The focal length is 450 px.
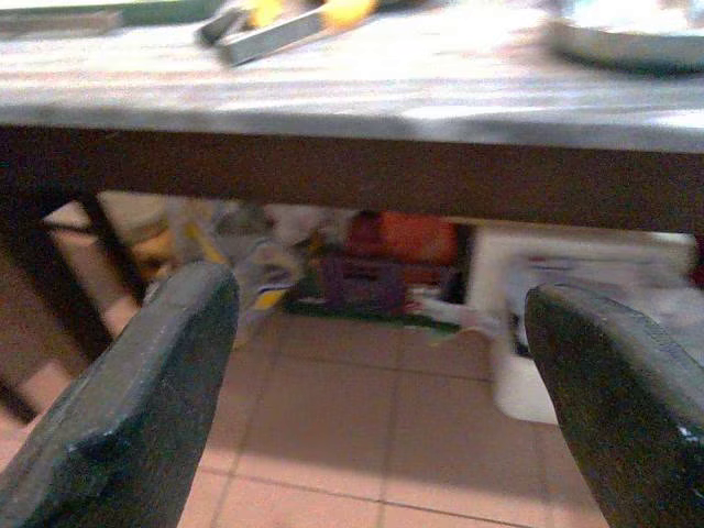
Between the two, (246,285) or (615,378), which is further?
(246,285)

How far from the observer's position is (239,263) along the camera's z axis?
0.88 m

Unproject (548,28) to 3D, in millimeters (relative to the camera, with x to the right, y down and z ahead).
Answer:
(145, -177, 333)

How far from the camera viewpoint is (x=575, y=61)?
0.32m

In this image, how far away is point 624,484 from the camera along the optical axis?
0.07 m

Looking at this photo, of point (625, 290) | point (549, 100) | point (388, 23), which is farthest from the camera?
point (625, 290)

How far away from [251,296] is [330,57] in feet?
2.03

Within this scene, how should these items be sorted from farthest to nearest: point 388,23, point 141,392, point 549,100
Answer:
point 388,23 > point 549,100 > point 141,392

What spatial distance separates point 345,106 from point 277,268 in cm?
69.1

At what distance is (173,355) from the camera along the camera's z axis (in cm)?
6.6

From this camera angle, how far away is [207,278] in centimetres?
8.7

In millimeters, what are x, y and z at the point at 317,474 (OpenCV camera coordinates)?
(-71, 393, 821)

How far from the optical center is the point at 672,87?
276 millimetres

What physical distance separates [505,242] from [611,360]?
81.8 cm

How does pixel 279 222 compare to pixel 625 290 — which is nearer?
pixel 625 290

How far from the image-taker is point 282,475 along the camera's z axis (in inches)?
32.35

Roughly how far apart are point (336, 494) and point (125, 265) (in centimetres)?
70.2

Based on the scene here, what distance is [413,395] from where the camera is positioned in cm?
92.5

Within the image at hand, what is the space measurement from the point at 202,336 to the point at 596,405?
0.225 ft

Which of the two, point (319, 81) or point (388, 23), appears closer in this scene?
point (319, 81)

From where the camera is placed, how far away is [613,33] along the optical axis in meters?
0.28

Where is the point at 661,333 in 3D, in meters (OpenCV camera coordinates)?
(0.050, 0.012, 0.073)

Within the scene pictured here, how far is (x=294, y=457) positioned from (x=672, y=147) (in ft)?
2.61
